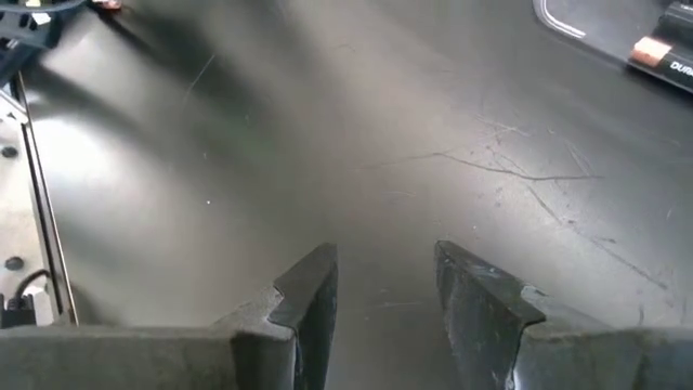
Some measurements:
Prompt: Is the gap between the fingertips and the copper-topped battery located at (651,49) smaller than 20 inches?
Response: Yes

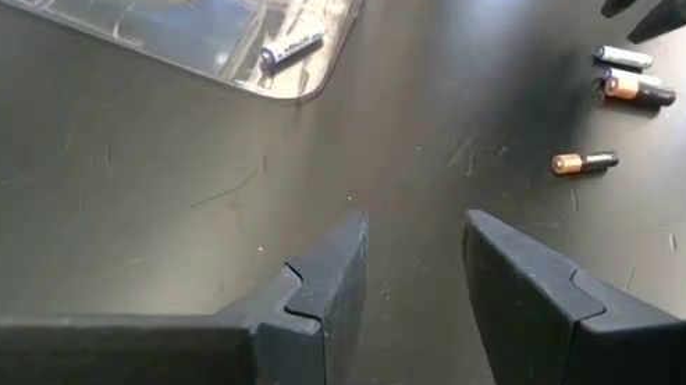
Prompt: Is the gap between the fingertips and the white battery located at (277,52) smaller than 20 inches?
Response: Yes

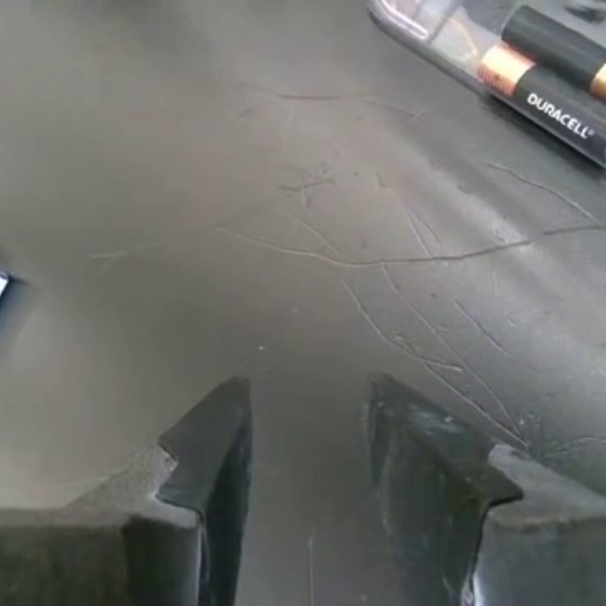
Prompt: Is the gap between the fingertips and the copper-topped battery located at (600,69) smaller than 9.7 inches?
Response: Yes

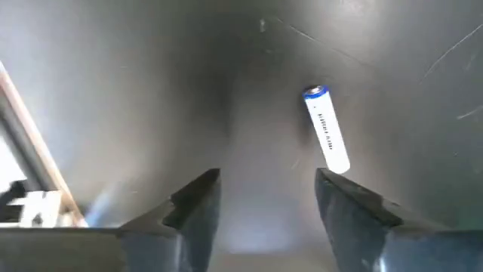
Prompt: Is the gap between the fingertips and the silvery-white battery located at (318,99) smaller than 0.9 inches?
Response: No

